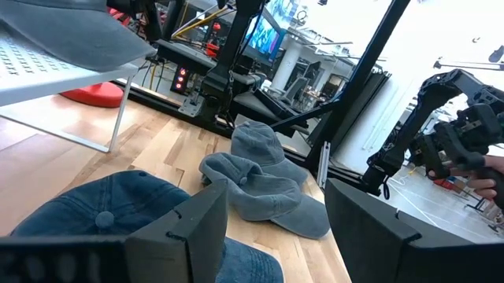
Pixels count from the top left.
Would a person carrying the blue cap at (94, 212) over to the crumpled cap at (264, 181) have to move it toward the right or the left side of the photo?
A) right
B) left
A
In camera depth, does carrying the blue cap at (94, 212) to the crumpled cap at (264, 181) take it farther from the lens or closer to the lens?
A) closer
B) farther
B
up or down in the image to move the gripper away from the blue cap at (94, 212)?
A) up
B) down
A
